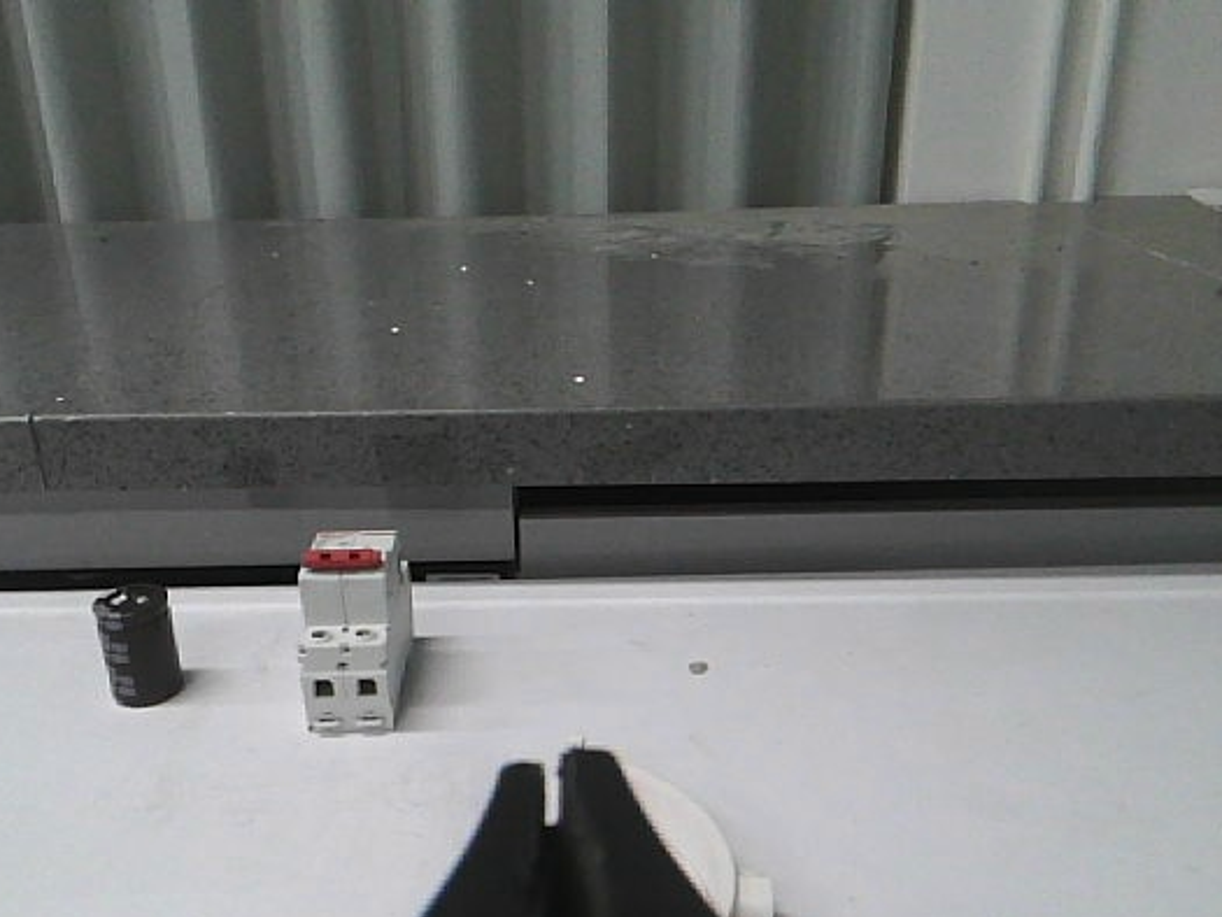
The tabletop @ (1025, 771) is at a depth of 44 centimeters.
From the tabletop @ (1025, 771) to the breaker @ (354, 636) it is 26 centimeters.
